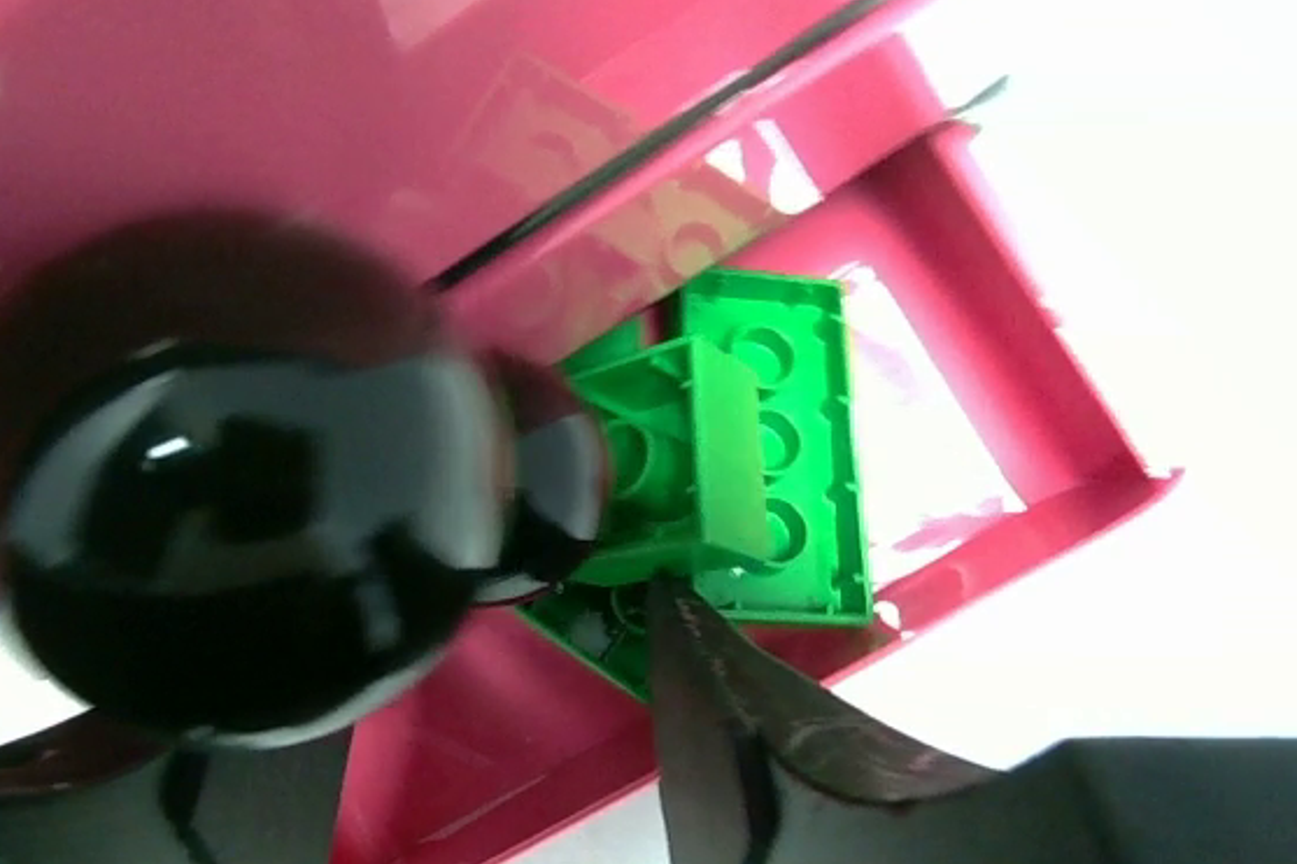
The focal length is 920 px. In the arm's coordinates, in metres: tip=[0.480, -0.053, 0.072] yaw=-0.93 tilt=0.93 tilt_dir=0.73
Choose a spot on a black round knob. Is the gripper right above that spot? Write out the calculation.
Black round knob: at (234, 455)
Going straight down, the gripper lands at: (544, 577)
Error right in the picture: about 0.005 m, after correcting for the viewing angle (in raw pixels, the point is left of the landing spot)
Error up in the picture: about 0.015 m
Picture right, in the arm's axes = (cos(yaw), sin(yaw)) = (cos(-0.93), sin(-0.93)) = (0.598, -0.802)
Picture up, in the arm's axes = (-sin(yaw), cos(yaw)) = (0.802, 0.598)
Move = error right * picture right + error up * picture up = 0.005 * (0.598, -0.802) + 0.015 * (0.802, 0.598) = (0.015, 0.005) m
Target = tip + move = (0.480, -0.053) + (0.015, 0.005) = (0.495, -0.048) m
Length of the move = sqrt(0.015^2 + 0.005^2) = 0.016 m
Lined up (within 0.02 m)? 0.016 < 0.02, so yes
